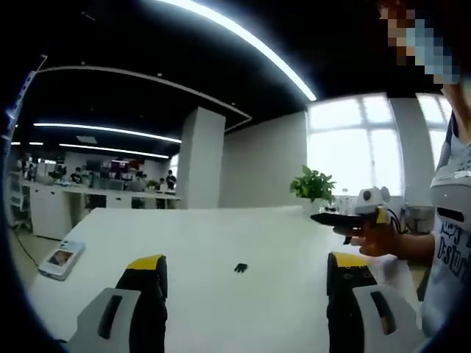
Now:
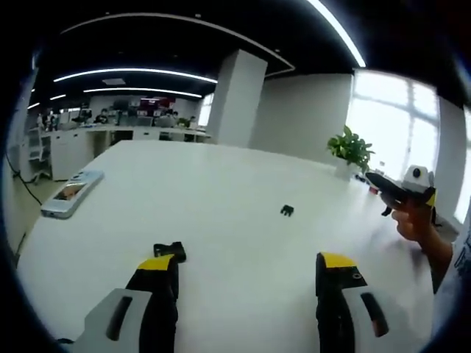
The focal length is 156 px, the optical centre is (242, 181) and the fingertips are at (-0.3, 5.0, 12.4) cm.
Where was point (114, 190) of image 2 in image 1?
[97, 257]
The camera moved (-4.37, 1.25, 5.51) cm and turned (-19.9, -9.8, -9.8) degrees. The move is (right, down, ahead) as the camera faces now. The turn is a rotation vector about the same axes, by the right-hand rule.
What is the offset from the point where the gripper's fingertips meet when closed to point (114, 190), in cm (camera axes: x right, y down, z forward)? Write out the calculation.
In image 1: (97, 257)
Lens distortion: too large to triangulate
Depth by eye ≈ 17.6 cm
Right of the camera ≈ -19.3 cm
Down from the camera ≈ 1.2 cm
From the fingertips = (right, down, depth) − fingertips = (-19.3, 1.2, 17.6) − (-0.3, 5.0, 12.4) = (-19.0, -3.8, 5.2) cm
Between the fingers? no
